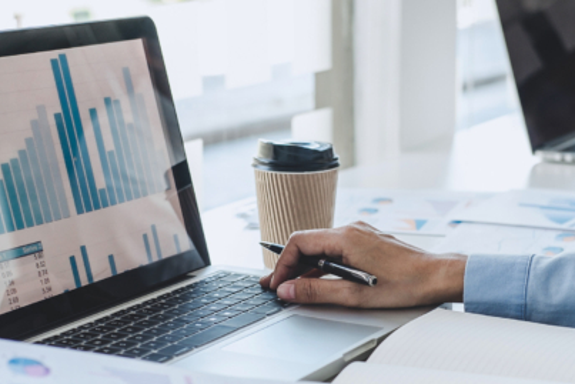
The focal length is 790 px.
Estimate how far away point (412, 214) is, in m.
1.269
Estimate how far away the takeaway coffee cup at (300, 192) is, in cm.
99.2
